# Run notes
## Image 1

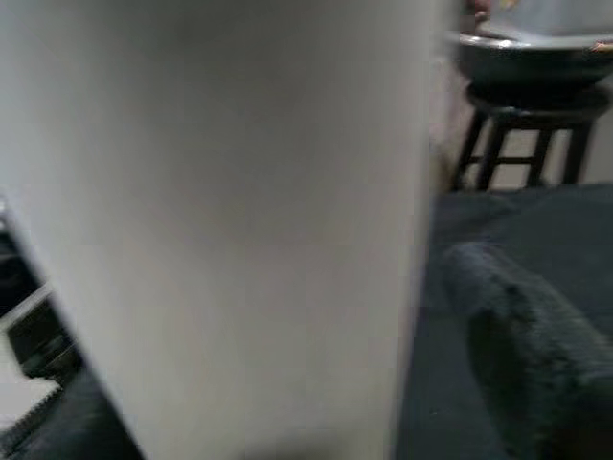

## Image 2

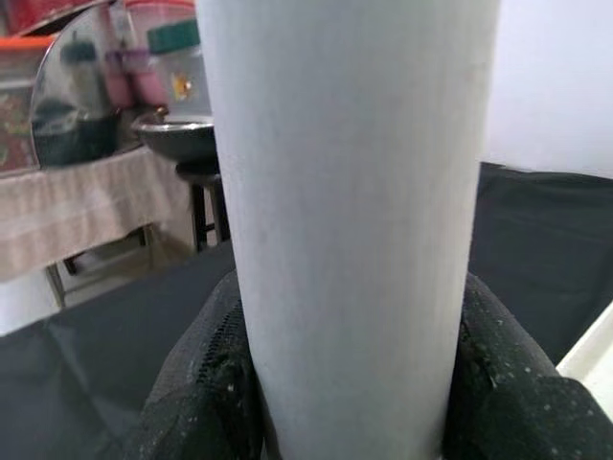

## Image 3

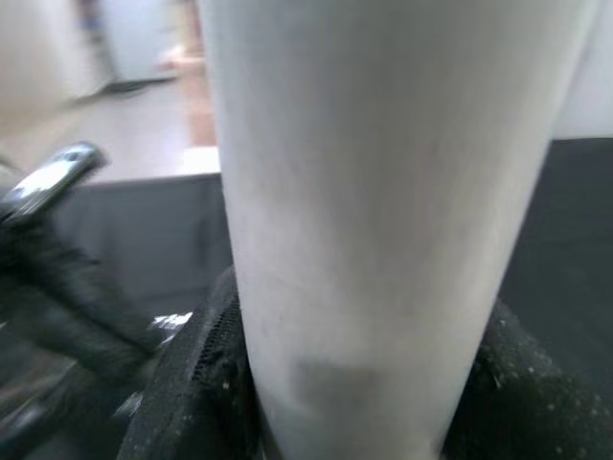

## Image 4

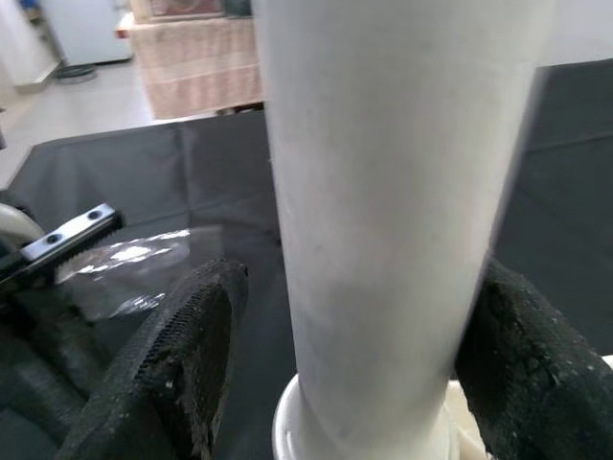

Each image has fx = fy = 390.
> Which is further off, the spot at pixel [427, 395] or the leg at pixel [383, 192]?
The spot at pixel [427, 395]
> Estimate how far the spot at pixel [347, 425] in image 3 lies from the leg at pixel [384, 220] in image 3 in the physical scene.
Roughly 3.1 cm
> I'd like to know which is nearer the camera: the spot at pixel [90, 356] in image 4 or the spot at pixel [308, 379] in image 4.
The spot at pixel [308, 379] in image 4
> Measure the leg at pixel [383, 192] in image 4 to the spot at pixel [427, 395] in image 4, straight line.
Roughly 4.7 cm
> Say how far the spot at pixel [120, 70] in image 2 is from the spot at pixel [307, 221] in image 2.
Roughly 91.2 cm
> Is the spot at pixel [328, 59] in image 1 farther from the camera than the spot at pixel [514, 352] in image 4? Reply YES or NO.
NO
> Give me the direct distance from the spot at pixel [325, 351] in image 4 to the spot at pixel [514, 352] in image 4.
Roughly 3.2 cm
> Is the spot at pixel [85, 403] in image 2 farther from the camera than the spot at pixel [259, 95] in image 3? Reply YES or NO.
YES
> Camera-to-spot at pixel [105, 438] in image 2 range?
Roughly 25.8 cm
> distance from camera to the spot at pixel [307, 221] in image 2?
Roughly 5.0 cm
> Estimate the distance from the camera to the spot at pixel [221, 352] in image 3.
Roughly 6.2 cm
